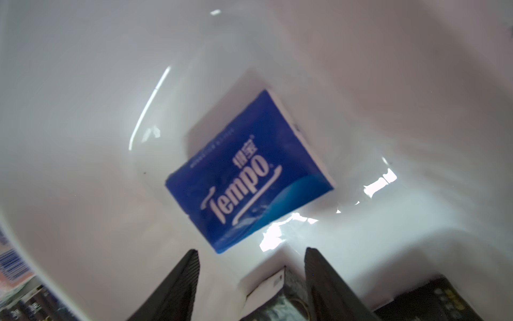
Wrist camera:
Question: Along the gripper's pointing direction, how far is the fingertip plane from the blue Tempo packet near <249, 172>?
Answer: 1.2cm.

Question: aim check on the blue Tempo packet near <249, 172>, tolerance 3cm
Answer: No.

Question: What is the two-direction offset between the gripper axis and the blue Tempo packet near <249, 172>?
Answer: Left: 0.2cm, up: 4.3cm.

